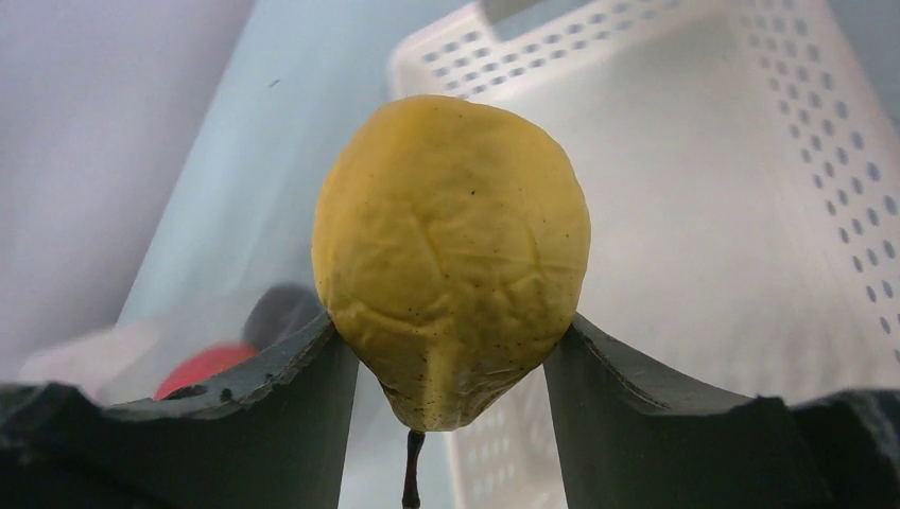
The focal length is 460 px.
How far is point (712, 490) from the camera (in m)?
0.06
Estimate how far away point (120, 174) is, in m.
0.50
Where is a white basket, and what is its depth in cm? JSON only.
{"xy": [702, 98], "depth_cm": 28.0}
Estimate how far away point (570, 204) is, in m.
0.10
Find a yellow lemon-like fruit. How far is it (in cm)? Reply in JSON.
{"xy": [451, 230], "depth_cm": 9.2}
